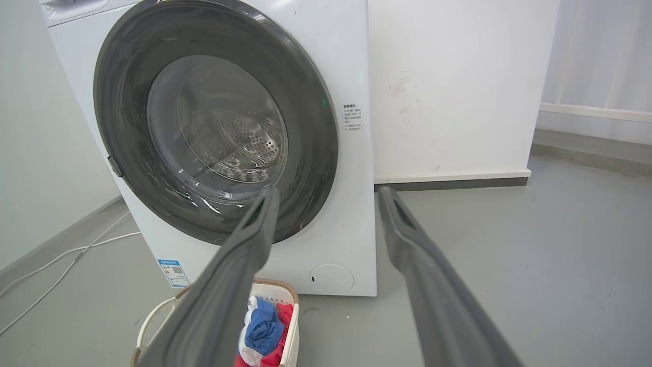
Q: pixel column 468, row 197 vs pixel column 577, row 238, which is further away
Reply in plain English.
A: It's pixel column 468, row 197.
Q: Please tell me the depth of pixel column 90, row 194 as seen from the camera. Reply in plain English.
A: I'd estimate 1178 mm.
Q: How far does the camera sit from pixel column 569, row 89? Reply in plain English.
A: That's 1151 mm.
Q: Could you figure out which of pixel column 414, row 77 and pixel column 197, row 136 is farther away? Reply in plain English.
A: Pixel column 414, row 77, I'd say.
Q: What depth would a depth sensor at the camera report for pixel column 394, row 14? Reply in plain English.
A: I'd say 857 mm.
